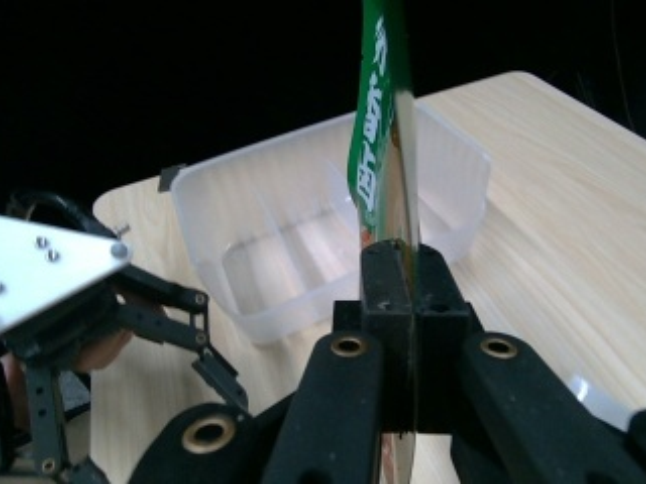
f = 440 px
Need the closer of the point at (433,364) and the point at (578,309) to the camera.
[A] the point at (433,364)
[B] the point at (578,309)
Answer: A
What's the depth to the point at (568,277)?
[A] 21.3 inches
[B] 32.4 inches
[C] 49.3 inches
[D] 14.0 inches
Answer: D
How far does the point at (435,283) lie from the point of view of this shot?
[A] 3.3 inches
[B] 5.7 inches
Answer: A
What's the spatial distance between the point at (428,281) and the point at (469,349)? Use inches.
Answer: 0.8 inches
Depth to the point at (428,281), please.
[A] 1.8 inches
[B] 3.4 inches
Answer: B
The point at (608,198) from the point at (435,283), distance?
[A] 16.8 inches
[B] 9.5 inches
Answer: A
